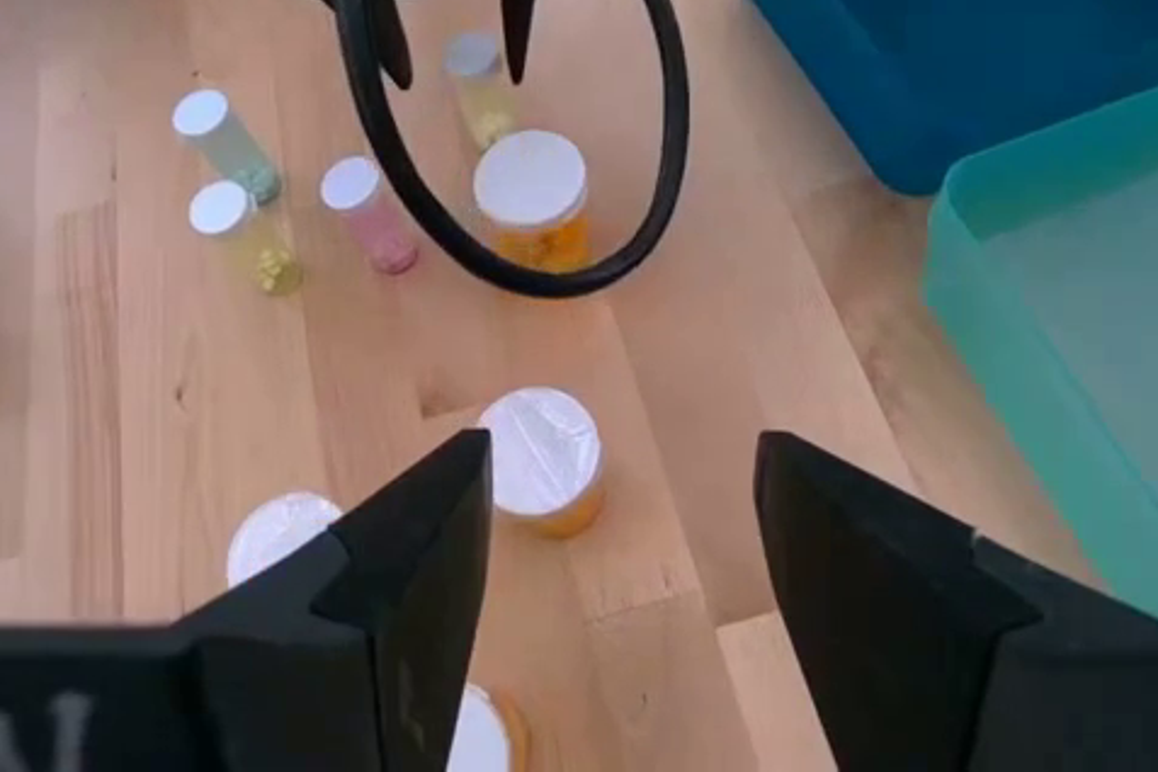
In this image, would the blue bin near column 955, row 30 be right or left of the white cap near column 528, row 178? Answer: Right.
The blue bin near column 955, row 30 is the target. Which way does the bottle near column 231, row 222 have to move in the image to reach it, right or left? Answer: Right.
in the picture, is the blue bin near column 955, row 30 down or up relative to the bottle near column 231, row 222? Answer: Up.
With fingers that open to 0.02m, is the white cap near column 528, row 178 too wide for the gripper to close around it? Answer: Yes.
To get the white cap near column 528, row 178 onto the blue bin near column 955, row 30, is the required image direction down or up? Answer: Up.
